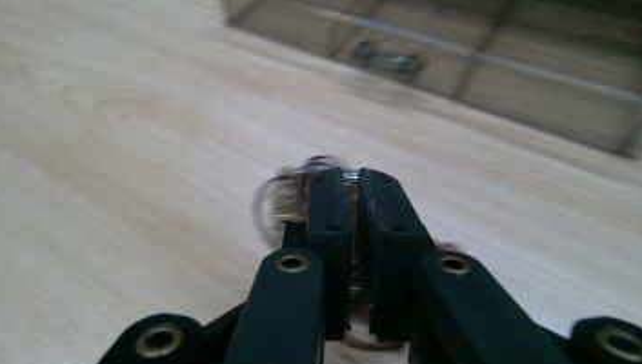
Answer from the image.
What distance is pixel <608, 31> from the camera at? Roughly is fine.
Approx. 22 centimetres.
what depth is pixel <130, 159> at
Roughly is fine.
Approx. 19 centimetres.
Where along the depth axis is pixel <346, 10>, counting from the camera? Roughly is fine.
Approx. 25 centimetres.
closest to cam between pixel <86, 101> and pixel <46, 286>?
Pixel <46, 286>.
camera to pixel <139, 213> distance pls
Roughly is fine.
Approx. 17 centimetres.
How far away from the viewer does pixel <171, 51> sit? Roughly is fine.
Approx. 24 centimetres.
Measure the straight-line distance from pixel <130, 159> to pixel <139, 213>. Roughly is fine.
Approx. 3 centimetres.
